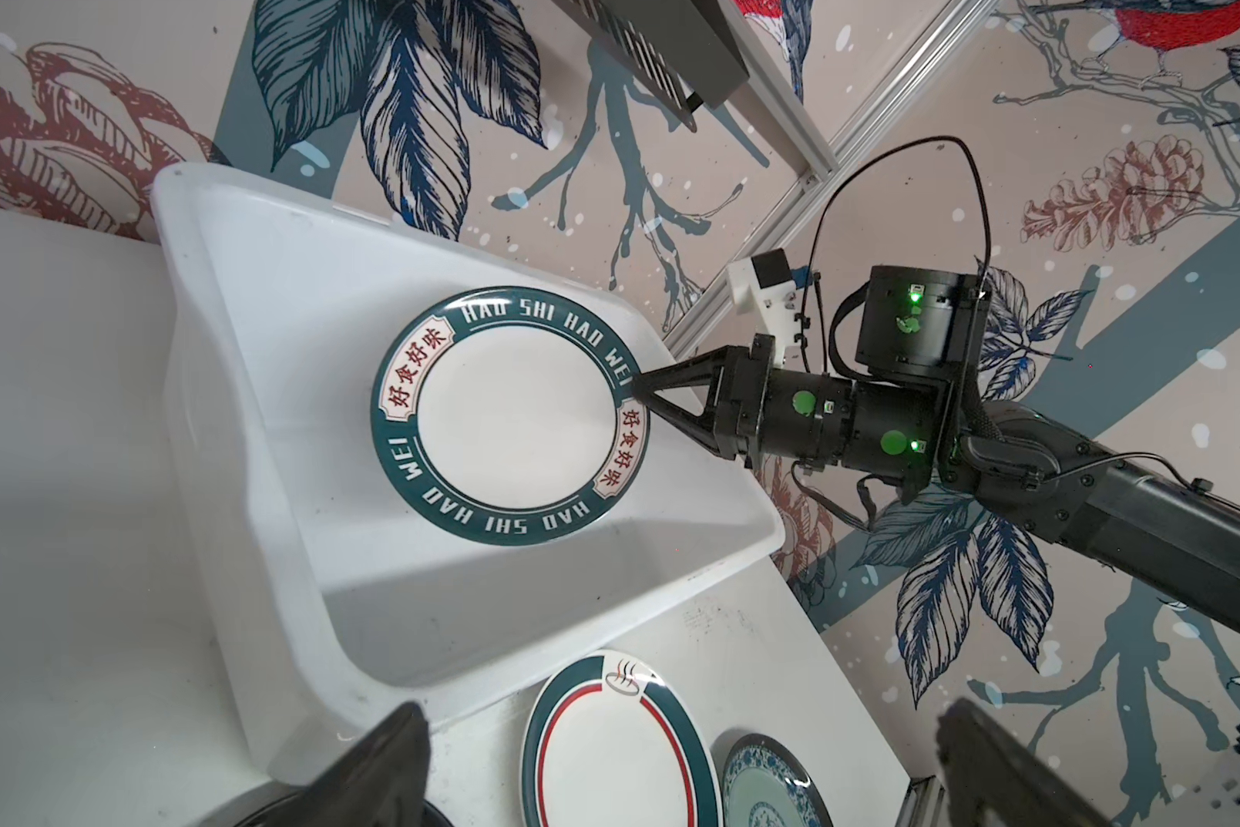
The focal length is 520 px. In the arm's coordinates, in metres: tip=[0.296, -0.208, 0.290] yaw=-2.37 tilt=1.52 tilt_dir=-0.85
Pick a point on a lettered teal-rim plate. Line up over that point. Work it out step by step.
Lettered teal-rim plate: at (510, 416)
Where the gripper would land: below the picture
Offset right in the picture ≈ -0.033 m
Offset up in the picture ≈ 0.260 m
Picture right, in the arm's axes = (cos(yaw), sin(yaw)) = (cos(-2.37), sin(-2.37)) = (-0.717, -0.697)
Picture up, in the arm's axes = (-sin(yaw), cos(yaw)) = (0.697, -0.717)
Move = offset right · picture right + offset up · picture up = -0.033 · (-0.717, -0.697) + 0.260 · (0.697, -0.717) = (0.205, -0.163) m
New position = tip + move = (0.296, -0.208) + (0.205, -0.163) = (0.501, -0.371) m
Length of the move = √(0.205² + (-0.163)²) = 0.262 m
Lined up to begin with (within 0.02 m)? 0.262 ≥ 0.02, so no
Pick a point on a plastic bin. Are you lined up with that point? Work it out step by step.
Plastic bin: at (281, 312)
Where the gripper would land: below the picture
Offset right in the picture ≈ -0.189 m
Offset up in the picture ≈ 0.291 m
Picture right, in the arm's axes = (cos(yaw), sin(yaw)) = (cos(-2.37), sin(-2.37)) = (-0.717, -0.697)
Picture up, in the arm's axes = (-sin(yaw), cos(yaw)) = (0.697, -0.717)
Move = offset right · picture right + offset up · picture up = -0.189 · (-0.717, -0.697) + 0.291 · (0.697, -0.717) = (0.338, -0.077) m
New position = tip + move = (0.296, -0.208) + (0.338, -0.077) = (0.634, -0.285) m
Length of the move = √(0.338² + (-0.077)²) = 0.347 m
Lined up (within 0.02 m)? 0.347 ≥ 0.02, so no
